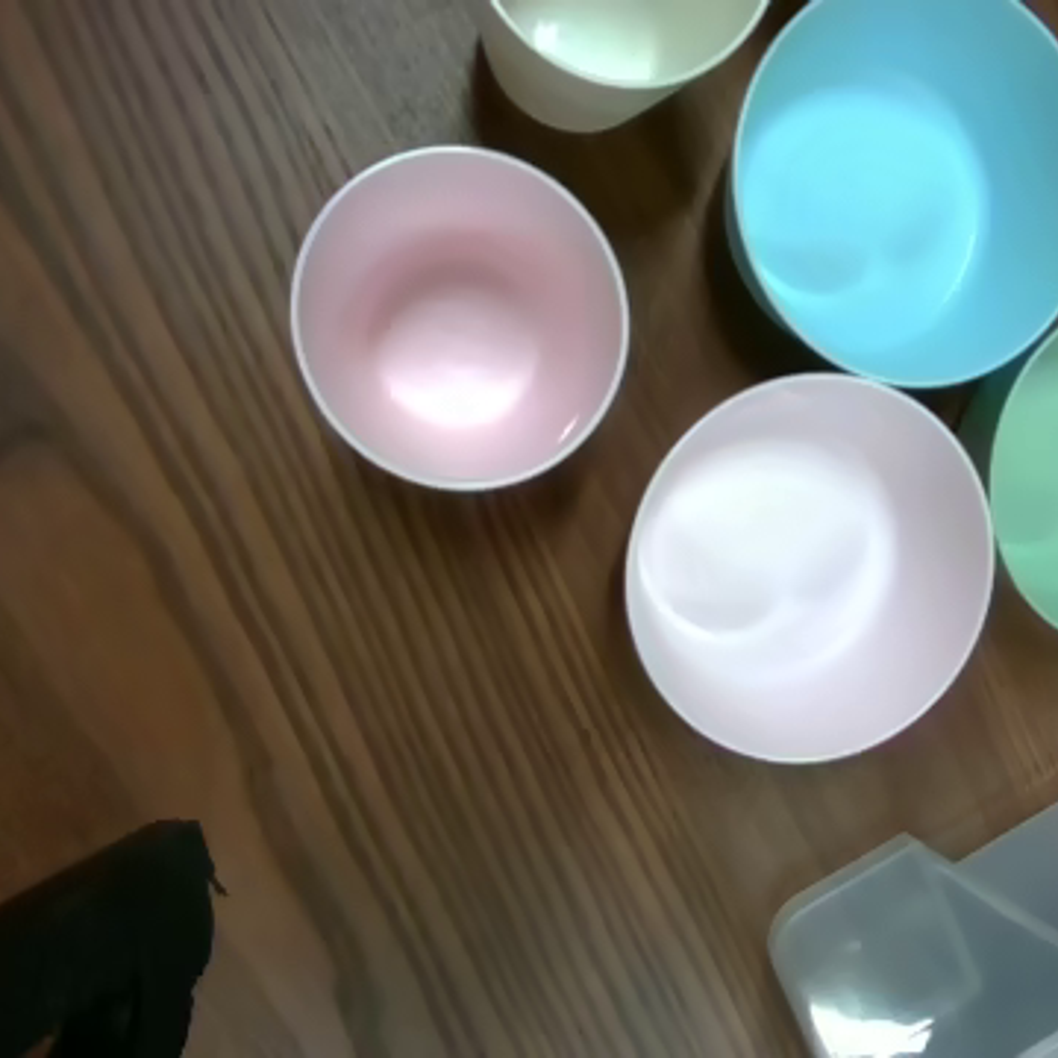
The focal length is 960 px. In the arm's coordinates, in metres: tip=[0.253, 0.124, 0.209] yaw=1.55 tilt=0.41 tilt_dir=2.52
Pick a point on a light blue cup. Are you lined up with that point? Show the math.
Light blue cup: at (918, 171)
Where the gripper would land: (507, 553)
Error right in the picture ≈ 0.138 m
Error up in the picture ≈ 0.129 m
Picture right, in the arm's axes = (cos(yaw), sin(yaw)) = (cos(1.55), sin(1.55)) = (0.021, 1.000)
Picture up, in the arm's axes = (-sin(yaw), cos(yaw)) = (-1.000, 0.021)
Move = error right · picture right + error up · picture up = 0.138 · (0.021, 1.000) + 0.129 · (-1.000, 0.021) = (-0.126, 0.141) m
Goal = tip + move = (0.253, 0.124) + (-0.126, 0.141) = (0.127, 0.265) m
Distance to move = √((-0.126)² + 0.141²) = 0.189 m
Lined up (within 0.02 m)? 0.189 ≥ 0.02, so no
